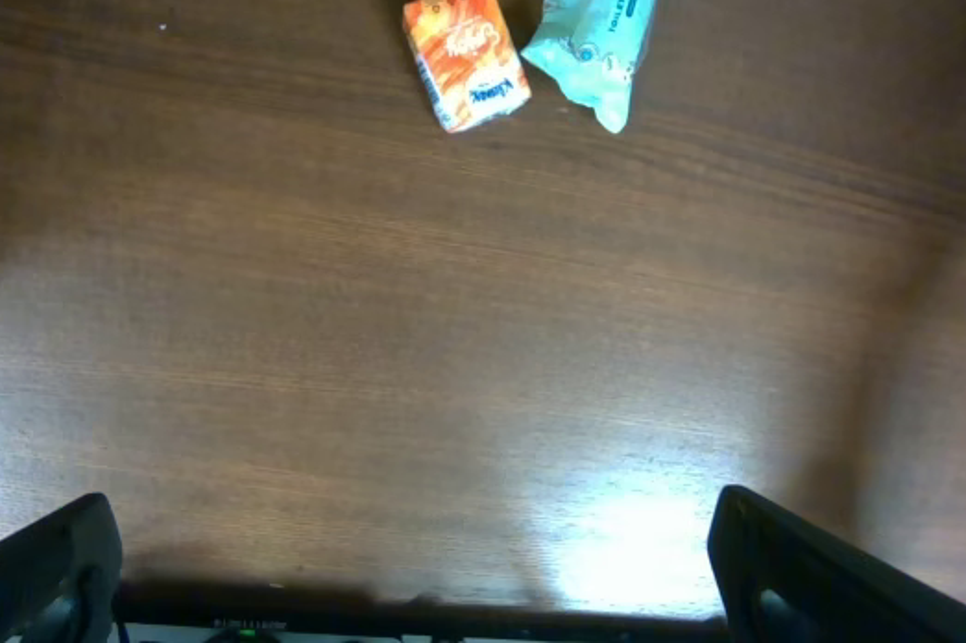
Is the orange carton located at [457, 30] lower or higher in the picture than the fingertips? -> Higher
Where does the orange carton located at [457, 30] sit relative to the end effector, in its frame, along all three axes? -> Right by 2.2cm, up by 6.6cm, forward by 30.5cm
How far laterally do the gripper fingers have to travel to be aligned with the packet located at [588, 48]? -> Right by 9.5cm
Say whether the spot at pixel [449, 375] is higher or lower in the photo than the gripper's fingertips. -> Higher
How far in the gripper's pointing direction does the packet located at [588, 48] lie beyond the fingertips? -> 29.6cm
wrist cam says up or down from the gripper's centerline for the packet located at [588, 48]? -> Up
